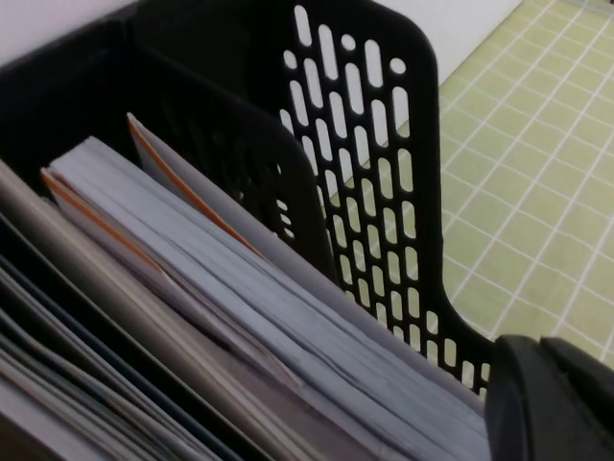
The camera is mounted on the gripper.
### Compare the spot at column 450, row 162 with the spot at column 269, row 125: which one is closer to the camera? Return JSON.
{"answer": "spot at column 269, row 125"}

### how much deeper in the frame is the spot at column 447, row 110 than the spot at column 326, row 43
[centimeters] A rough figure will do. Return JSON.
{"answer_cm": 35}

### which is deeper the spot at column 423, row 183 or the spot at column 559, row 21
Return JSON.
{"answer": "spot at column 559, row 21"}

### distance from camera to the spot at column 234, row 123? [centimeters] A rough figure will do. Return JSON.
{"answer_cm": 23}

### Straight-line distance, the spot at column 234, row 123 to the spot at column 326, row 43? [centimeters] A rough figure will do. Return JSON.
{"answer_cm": 7}

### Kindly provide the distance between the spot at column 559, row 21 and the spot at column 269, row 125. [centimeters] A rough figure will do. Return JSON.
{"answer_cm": 68}

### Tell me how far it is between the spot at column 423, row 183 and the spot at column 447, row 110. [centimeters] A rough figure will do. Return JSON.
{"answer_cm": 36}

